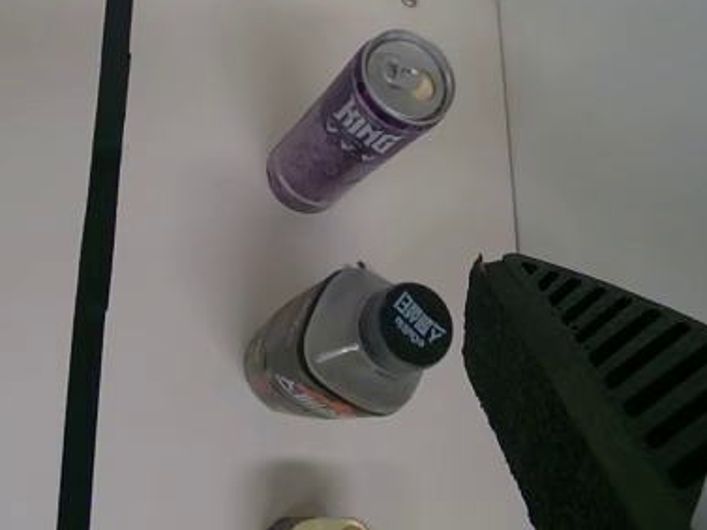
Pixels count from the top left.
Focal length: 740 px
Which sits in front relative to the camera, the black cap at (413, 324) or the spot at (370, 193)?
black cap at (413, 324)
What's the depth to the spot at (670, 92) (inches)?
18.2
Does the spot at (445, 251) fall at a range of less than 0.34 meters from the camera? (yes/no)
No
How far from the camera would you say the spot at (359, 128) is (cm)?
39.4
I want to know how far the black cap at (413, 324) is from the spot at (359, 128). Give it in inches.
4.7
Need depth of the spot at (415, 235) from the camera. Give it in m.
0.544
